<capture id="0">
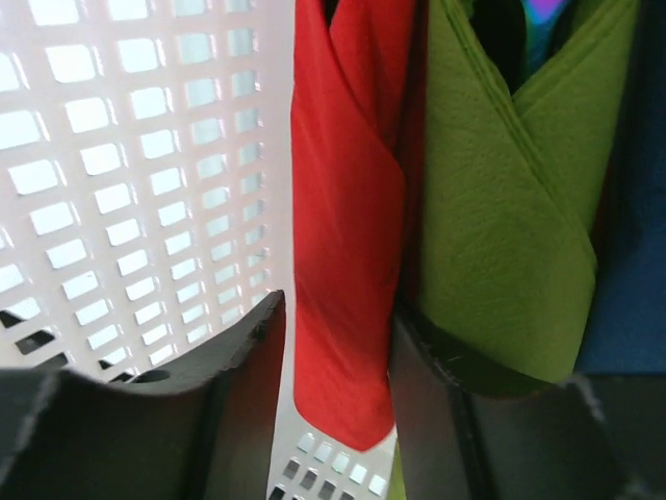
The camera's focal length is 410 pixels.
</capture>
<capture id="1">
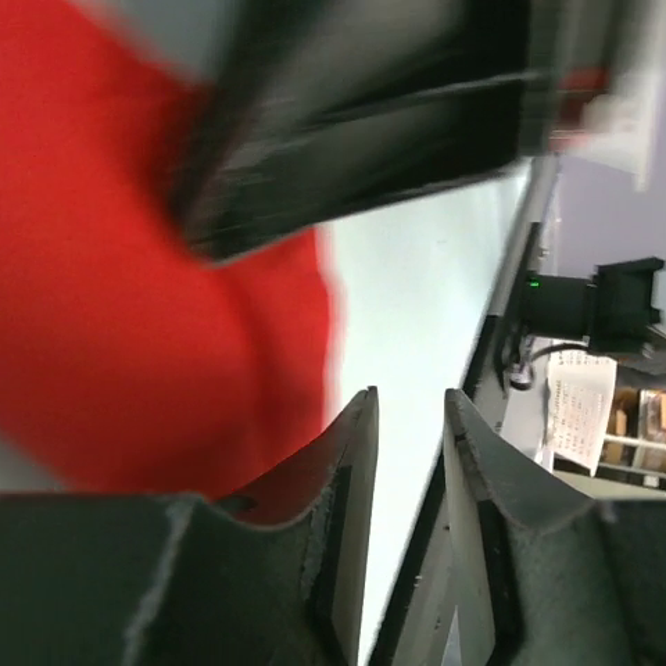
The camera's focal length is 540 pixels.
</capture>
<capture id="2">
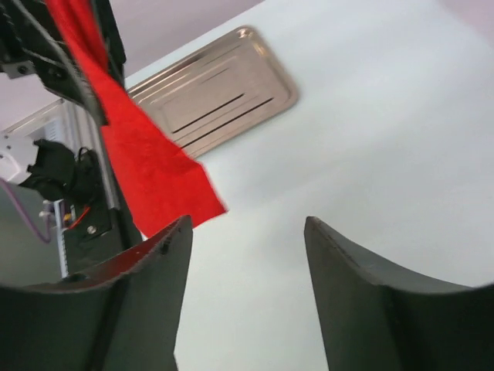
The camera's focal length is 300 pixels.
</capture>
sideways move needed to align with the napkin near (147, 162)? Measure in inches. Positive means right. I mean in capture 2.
-2.4
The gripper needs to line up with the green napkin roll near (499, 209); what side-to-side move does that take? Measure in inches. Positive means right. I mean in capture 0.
+1.4
